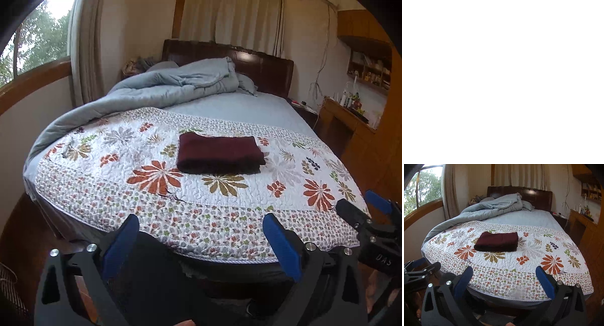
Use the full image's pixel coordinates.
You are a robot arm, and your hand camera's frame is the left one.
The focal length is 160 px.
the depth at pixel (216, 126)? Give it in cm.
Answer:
79.2 centimetres.
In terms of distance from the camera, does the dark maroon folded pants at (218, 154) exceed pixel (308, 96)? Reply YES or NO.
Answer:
NO.
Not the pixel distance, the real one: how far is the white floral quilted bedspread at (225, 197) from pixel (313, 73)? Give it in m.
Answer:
2.566 metres.
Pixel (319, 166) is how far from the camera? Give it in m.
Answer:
0.579 metres.
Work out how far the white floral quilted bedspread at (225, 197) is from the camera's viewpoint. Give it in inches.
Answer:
16.5 inches.
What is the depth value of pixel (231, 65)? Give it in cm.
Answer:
140.3 centimetres.
